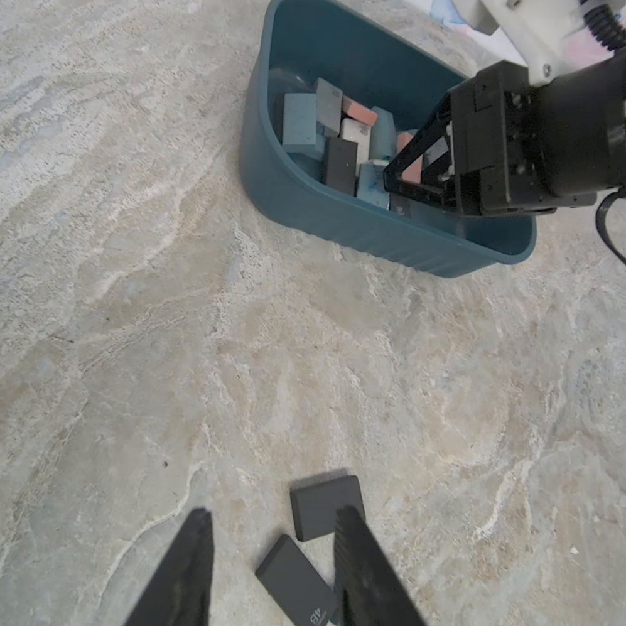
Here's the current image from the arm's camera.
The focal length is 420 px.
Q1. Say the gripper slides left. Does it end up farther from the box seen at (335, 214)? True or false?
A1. true

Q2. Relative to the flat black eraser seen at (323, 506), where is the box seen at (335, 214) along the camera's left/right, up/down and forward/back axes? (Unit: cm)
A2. right 1.0 cm, then up 16.2 cm, then forward 2.3 cm

